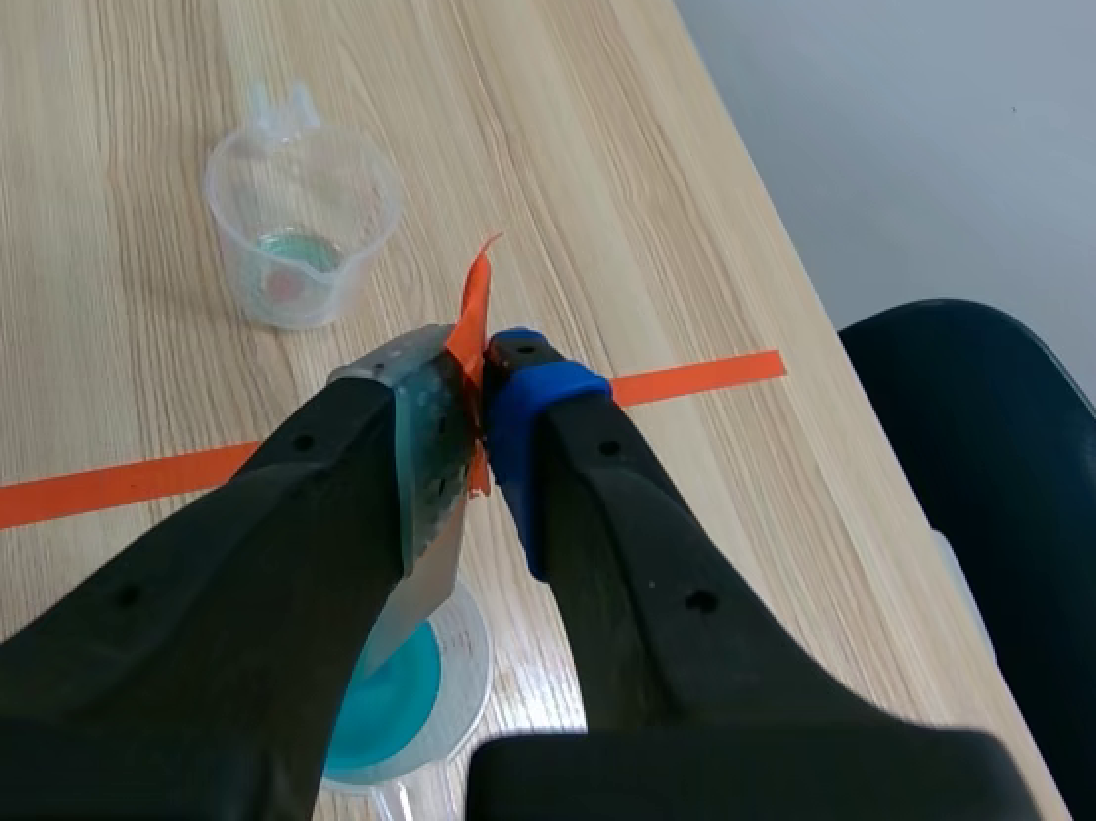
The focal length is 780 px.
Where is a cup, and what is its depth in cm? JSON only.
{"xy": [301, 192], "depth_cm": 48.2}
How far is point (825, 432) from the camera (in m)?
0.548
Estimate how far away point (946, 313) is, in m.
0.580
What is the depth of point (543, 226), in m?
0.541
